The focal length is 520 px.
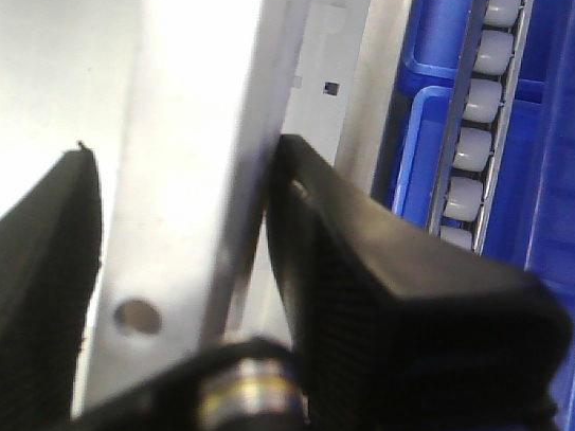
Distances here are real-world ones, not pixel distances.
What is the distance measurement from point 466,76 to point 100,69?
0.23m

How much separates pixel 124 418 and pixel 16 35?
284 millimetres

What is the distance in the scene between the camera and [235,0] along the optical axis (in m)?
0.09

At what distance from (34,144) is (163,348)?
0.754 feet

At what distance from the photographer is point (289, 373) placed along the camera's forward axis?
0.216ft

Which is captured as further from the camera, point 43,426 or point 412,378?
point 43,426

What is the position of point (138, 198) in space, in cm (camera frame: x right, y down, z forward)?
(-2.7, -0.3, 9.5)

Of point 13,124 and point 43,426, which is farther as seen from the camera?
point 13,124

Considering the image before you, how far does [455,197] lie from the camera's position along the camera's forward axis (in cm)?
38.9

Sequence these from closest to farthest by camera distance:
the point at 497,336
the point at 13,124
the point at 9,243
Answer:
1. the point at 497,336
2. the point at 9,243
3. the point at 13,124

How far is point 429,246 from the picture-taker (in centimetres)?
7.5

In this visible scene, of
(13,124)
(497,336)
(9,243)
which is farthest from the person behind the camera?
(13,124)

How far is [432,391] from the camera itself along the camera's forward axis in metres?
0.06

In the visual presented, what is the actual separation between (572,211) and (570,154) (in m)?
0.03

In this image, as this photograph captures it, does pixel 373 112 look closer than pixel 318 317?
No

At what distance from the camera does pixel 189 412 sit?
6.3 centimetres

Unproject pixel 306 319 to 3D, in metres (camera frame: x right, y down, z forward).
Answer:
(0.003, 0.018, 0.095)

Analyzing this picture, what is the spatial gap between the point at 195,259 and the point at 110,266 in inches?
0.57

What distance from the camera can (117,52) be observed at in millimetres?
286

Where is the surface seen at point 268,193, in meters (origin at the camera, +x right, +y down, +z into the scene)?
(-0.004, -0.005, 0.120)

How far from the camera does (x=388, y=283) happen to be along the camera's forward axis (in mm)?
63

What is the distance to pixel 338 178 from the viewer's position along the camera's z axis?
10.2 cm

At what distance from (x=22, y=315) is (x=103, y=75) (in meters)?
0.24
